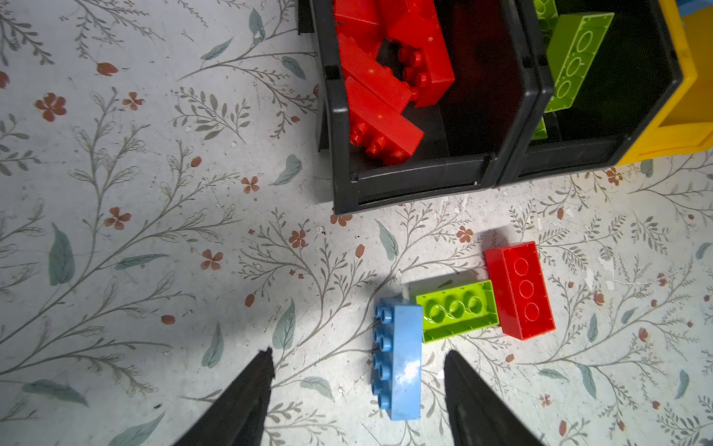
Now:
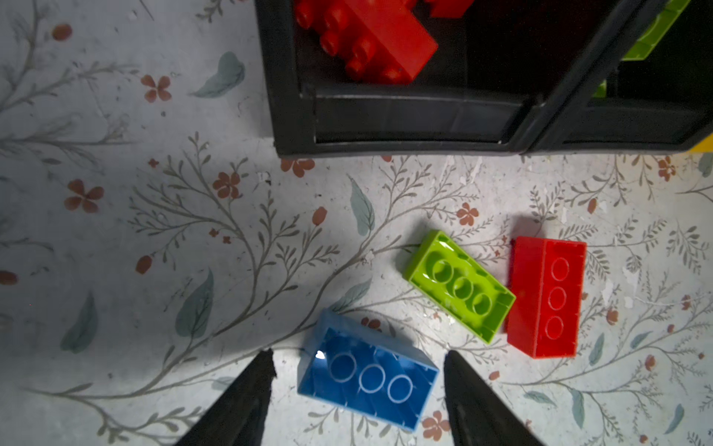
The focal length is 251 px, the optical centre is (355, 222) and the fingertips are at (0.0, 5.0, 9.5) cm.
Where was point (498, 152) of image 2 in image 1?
[475, 189]
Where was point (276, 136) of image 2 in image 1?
[334, 204]
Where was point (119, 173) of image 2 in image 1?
[231, 241]
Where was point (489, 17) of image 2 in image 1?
[454, 103]
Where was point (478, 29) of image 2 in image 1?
[448, 108]
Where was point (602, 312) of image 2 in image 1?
[589, 296]
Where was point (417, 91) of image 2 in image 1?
[416, 164]
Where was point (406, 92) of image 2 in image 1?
[409, 166]
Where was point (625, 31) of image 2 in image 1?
[535, 107]
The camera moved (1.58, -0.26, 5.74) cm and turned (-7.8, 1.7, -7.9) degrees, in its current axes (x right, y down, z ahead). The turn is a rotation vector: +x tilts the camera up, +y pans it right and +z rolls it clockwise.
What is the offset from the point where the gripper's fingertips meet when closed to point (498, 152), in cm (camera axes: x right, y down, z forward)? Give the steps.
In image 1: (475, 189)
Lens distortion: small
With the camera's turn undone = (475, 189) rotated by (7.8, -1.7, 7.9) degrees = (474, 171)
Shift in x = 474 - 498 = -24 px
Pixels from centre = 474 - 355 = 119 px
Depth = (focal length × move right - pixels from centre × move ahead) / shift = (251 × 1.58 - 119 × 5.74) / (-24) = (396.58 - 683.06) / (-24) = -286.48 / (-24) = 11.9 cm
Right of the camera ≈ 6.8 cm
Down from the camera ≈ -3.1 cm
Offset = (right, down, depth) - fingertips = (6.8, -3.1, 11.9) - (0.0, 5.0, 9.5) = (6.8, -8.1, 2.4) cm
Is that point where the fingertips would close? no
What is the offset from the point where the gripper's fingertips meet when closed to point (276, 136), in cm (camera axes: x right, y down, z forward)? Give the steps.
In image 1: (334, 204)
Lens distortion: small
With the camera's turn undone = (334, 204) rotated by (7.8, -1.7, 7.9) degrees = (331, 166)
Shift in x = 331 - 276 = 55 px
Pixels from centre = 331 - 355 = -24 px
Depth = (focal length × move right - pixels from centre × move ahead) / shift = (251 × 1.58 - (-24) × 5.74) / 55 = (396.58 - (-137.76)) / 55 = 534.34 / 55 = 9.7 cm
Right of the camera ≈ -3.1 cm
Down from the camera ≈ -3.1 cm
Offset = (right, down, depth) - fingertips = (-3.1, -3.1, 9.7) - (0.0, 5.0, 9.5) = (-3.1, -8.1, 0.2) cm
Is that point where the fingertips would close? no
